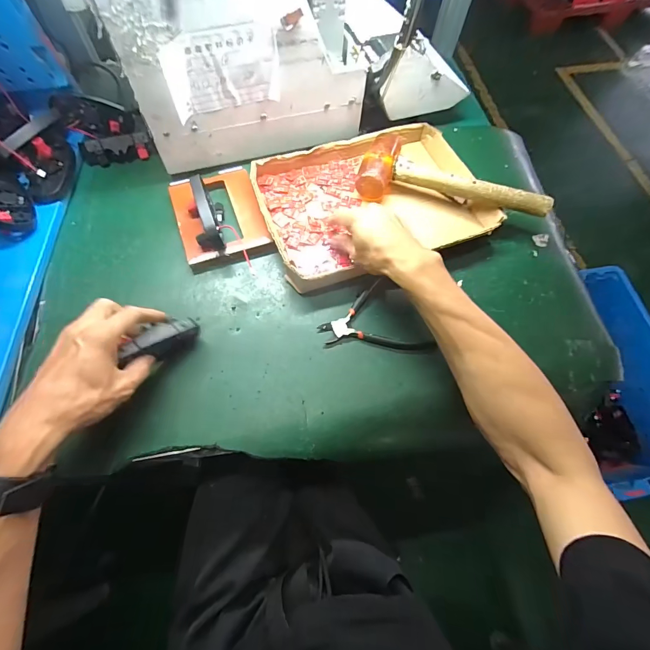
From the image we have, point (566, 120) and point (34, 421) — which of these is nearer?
point (34, 421)

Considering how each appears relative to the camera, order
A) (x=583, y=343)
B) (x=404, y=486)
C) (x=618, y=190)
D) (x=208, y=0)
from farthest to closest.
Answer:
(x=618, y=190), (x=404, y=486), (x=583, y=343), (x=208, y=0)

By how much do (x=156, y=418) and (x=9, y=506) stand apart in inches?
6.31

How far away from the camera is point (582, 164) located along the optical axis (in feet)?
5.14

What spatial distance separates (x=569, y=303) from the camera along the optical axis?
1.604ft

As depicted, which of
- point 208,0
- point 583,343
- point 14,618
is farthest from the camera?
point 583,343

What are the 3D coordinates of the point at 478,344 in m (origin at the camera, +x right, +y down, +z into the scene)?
(0.152, 0.019, 0.346)

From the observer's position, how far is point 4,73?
51.2 cm

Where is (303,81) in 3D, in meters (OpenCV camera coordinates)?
(-0.030, -0.338, 0.486)

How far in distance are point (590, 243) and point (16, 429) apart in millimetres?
2055

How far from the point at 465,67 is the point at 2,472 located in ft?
7.73

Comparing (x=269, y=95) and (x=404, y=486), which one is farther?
(x=404, y=486)

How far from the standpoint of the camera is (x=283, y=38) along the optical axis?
1.418 feet

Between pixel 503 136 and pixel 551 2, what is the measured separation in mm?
2147

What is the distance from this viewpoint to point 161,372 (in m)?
0.43

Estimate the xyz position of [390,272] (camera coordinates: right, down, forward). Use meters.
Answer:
(0.074, -0.059, 0.394)

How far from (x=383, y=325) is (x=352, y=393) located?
9.9cm

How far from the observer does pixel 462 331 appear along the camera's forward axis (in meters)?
0.35

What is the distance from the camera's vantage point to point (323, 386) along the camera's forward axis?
1.415 feet

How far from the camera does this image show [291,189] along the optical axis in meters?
0.55

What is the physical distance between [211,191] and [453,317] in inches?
15.97

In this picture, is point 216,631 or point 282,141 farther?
point 282,141

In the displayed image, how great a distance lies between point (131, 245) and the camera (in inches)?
20.23
